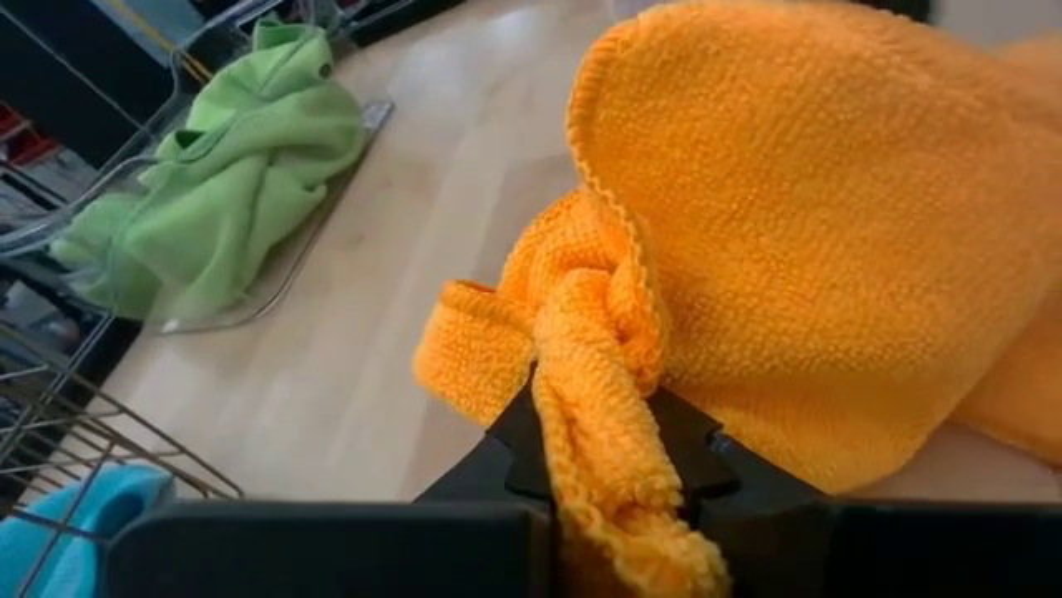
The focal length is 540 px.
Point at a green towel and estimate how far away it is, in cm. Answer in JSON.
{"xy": [163, 246], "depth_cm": 32.5}
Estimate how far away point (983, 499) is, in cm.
12.5
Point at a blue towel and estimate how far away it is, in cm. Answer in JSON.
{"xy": [130, 489], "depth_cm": 19.5}
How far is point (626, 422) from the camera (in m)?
0.070
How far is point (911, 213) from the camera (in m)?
0.095
